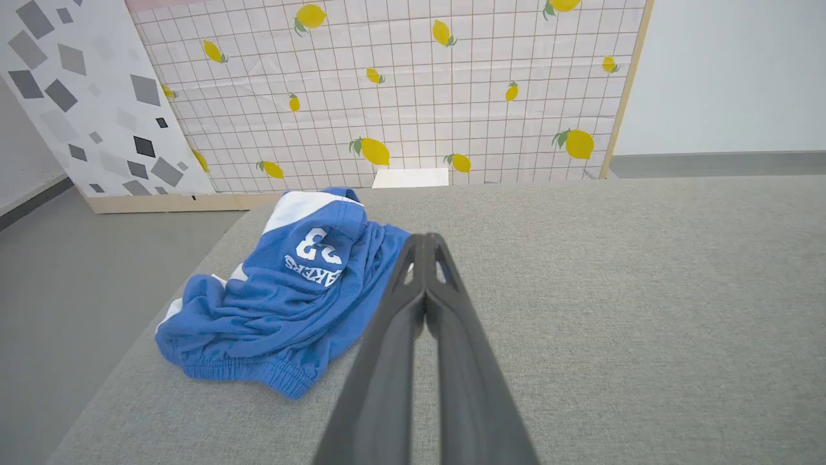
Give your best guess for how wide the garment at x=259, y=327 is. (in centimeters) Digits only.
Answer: 10.8
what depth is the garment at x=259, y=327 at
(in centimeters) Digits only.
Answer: 21.5
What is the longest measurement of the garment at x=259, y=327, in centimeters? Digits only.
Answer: 17.3
